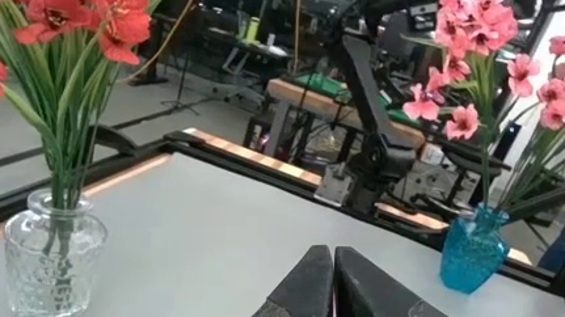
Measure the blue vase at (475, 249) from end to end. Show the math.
True span ≈ 12.4 cm
Edges: (462, 290), (489, 208)
Span in pixels = √((489 − 462)² + (290 − 208)²) = 86 px
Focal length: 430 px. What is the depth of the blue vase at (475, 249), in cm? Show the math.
Depth = focal length × true span ÷ span in pixels = 430 × 12.4 ÷ 86 = 62.0 cm
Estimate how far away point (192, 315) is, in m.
0.403
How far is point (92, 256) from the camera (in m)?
0.342
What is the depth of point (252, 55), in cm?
455.3
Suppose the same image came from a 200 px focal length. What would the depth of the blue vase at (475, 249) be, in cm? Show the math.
Depth = focal length × true span ÷ span in pixels = 200 × 12.4 ÷ 86 = 28.8 cm
